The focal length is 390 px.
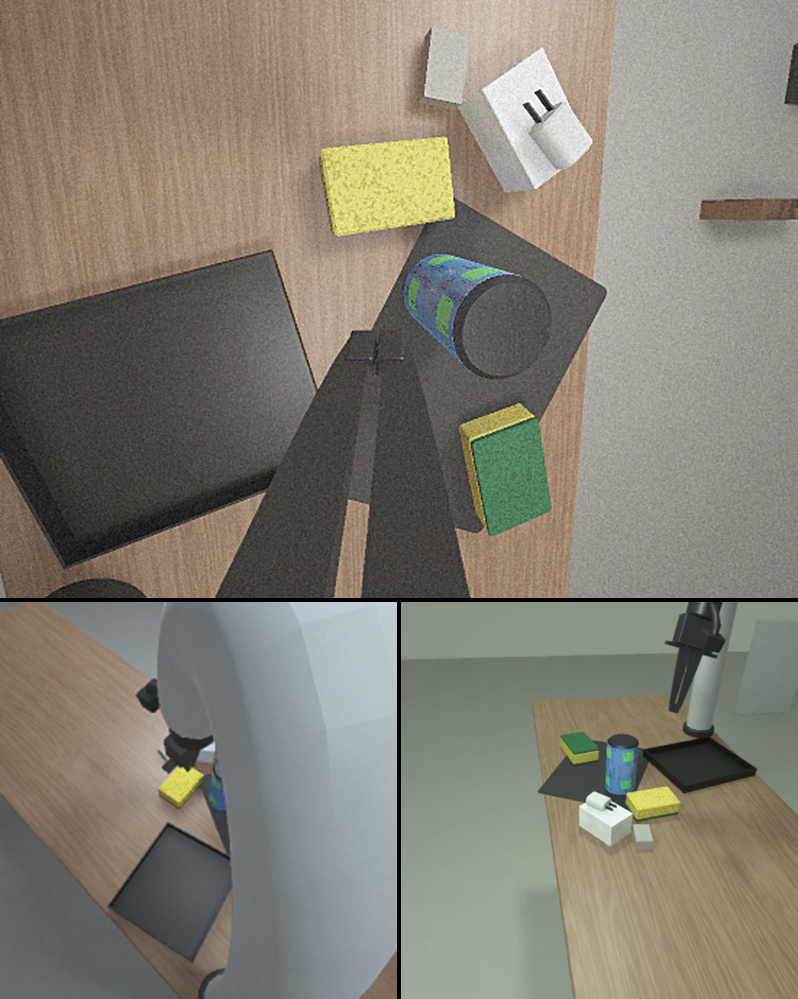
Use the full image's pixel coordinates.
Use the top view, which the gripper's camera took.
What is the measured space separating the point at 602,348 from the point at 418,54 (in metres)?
1.547

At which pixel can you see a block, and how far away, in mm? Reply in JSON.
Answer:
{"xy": [443, 68], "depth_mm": 286}

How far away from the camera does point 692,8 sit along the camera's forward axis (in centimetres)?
132.8

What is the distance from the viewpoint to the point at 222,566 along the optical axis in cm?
35.4

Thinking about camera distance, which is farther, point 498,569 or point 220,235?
point 498,569

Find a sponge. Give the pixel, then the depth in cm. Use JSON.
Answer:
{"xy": [387, 185], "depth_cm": 28.2}

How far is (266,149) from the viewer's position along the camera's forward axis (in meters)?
0.286

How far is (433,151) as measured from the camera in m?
0.285

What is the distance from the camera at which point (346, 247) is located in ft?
1.042

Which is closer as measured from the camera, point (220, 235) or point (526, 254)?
point (220, 235)

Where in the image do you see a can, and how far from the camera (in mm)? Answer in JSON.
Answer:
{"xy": [480, 314], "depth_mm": 223}

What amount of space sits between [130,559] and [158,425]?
0.122m

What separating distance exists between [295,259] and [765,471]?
2.737m

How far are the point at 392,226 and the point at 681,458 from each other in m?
2.164

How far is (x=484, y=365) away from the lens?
23.2 centimetres

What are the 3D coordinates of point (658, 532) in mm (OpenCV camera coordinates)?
(1235, 1106, 1882)

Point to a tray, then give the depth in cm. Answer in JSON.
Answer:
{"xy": [141, 401], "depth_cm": 30.2}

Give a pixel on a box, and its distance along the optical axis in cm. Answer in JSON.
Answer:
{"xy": [511, 121], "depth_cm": 27.9}

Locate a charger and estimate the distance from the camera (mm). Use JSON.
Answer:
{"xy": [558, 133], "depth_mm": 267}

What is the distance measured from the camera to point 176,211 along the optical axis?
11.09 inches

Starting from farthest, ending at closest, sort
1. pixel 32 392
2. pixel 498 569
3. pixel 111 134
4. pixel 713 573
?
pixel 713 573, pixel 498 569, pixel 32 392, pixel 111 134

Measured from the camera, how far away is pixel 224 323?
0.304 m

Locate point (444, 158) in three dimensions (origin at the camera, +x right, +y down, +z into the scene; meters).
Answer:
(0.035, -0.108, 0.288)
